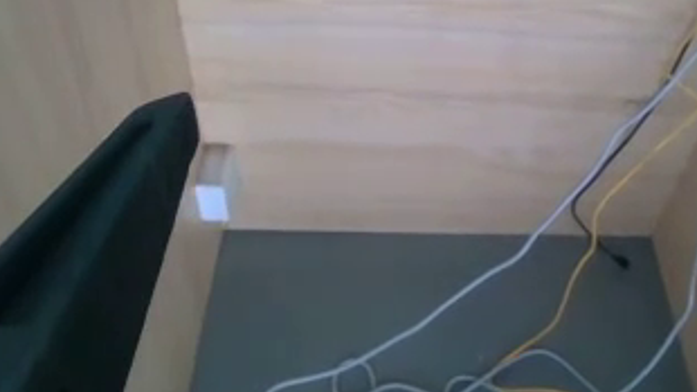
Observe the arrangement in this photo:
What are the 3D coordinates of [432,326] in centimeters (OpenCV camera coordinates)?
(12.7, 19.1, 112.6)

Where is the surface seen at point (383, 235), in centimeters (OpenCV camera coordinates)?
(5.8, 6.4, 121.0)

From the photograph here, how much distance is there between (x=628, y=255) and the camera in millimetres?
1188

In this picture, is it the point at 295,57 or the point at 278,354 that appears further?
the point at 278,354

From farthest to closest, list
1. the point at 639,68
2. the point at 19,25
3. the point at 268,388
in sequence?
1. the point at 268,388
2. the point at 639,68
3. the point at 19,25

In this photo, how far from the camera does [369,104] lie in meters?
1.019

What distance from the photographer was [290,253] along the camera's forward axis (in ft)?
3.910

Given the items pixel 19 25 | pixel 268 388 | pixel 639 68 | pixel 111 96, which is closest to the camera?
pixel 19 25

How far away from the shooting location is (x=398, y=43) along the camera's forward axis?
943mm

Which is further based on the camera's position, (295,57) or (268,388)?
(268,388)

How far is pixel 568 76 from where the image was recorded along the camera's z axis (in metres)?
0.973

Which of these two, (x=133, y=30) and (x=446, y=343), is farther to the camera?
(x=446, y=343)

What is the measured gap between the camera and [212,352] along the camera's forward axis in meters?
1.102

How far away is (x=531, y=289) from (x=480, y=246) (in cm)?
10.5

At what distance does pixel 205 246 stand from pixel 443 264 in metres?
0.357

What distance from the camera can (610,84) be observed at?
0.985 meters

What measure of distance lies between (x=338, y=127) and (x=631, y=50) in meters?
0.403

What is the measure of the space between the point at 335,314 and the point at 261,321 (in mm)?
106

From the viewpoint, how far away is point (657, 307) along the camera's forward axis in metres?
1.139

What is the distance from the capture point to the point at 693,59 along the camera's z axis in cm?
93.6

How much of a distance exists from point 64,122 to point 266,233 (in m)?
0.612

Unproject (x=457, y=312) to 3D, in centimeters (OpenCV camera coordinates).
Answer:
(16.5, 17.4, 113.7)

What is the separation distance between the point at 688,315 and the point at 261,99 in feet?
2.248
